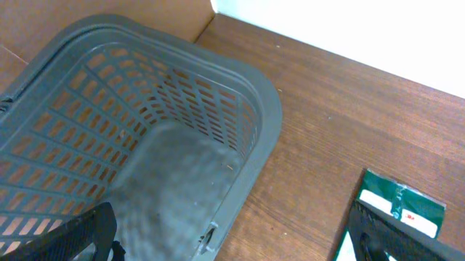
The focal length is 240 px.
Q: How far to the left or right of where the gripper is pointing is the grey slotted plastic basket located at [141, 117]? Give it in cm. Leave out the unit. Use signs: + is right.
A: -18.6
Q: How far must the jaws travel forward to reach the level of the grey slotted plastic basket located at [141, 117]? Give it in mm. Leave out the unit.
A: 369
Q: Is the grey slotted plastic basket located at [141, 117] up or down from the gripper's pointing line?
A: down
